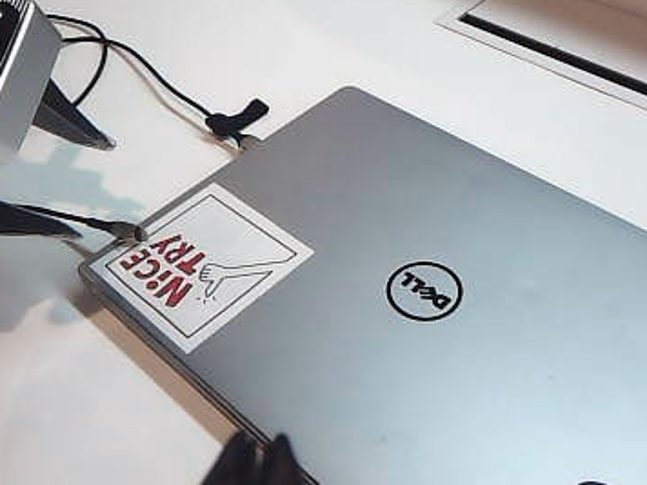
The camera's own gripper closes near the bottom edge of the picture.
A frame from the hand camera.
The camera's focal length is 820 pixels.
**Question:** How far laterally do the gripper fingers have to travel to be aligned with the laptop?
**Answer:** right: 6.6 centimeters

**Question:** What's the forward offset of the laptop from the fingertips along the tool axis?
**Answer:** 24.0 centimeters

